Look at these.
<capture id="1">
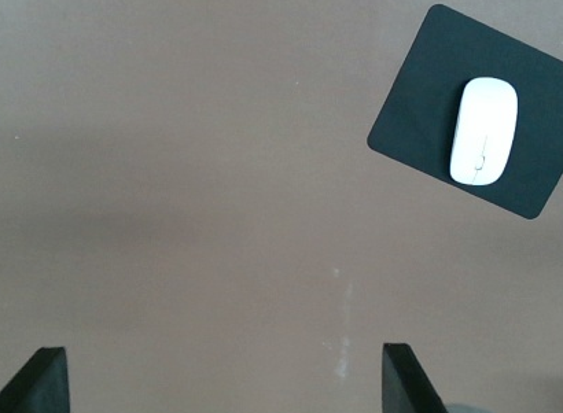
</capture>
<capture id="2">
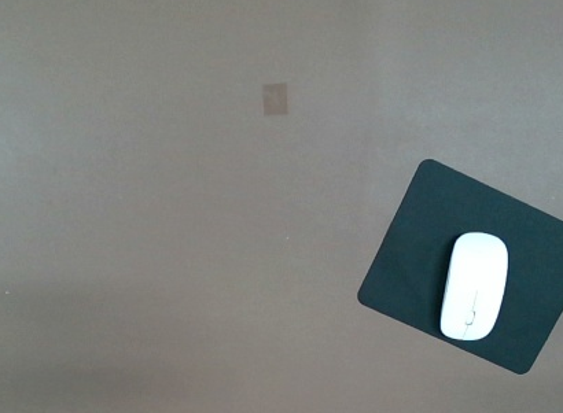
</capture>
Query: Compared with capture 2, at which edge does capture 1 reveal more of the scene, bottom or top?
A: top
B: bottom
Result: B
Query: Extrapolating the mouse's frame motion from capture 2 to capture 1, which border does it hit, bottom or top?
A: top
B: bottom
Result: A
